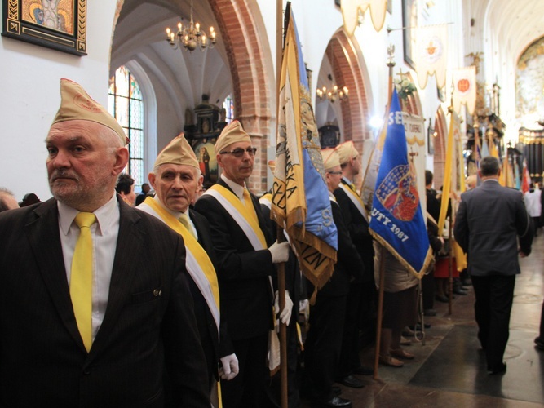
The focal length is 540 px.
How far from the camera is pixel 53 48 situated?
15.4 ft

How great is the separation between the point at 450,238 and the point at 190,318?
5.86 meters

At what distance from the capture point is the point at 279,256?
2.90m

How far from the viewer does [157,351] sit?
65.7 inches

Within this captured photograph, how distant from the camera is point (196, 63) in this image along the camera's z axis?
16.7 metres

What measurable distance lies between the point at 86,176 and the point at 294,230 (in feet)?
5.67

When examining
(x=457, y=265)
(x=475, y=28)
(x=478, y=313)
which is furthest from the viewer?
(x=475, y=28)

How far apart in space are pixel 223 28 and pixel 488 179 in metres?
4.93

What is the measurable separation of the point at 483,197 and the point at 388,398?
1.94m

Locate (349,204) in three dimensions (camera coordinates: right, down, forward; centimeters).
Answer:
(65, 0, 451)

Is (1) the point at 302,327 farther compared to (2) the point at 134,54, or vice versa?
(2) the point at 134,54

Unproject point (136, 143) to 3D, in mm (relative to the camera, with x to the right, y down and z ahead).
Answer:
(-4239, -1904, 17142)

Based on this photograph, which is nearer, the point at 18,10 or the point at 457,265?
the point at 18,10

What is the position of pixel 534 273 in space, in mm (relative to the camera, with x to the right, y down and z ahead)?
(4933, 1310, 10091)

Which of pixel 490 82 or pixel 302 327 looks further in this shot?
pixel 490 82

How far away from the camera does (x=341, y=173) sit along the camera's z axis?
429cm

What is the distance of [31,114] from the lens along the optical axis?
4543 millimetres

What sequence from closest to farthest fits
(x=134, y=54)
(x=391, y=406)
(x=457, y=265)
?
1. (x=391, y=406)
2. (x=457, y=265)
3. (x=134, y=54)

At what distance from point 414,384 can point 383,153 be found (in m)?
1.95

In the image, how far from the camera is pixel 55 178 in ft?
5.26

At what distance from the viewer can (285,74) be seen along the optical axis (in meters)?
3.19

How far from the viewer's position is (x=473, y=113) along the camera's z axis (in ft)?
60.7

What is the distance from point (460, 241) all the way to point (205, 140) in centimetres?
1273
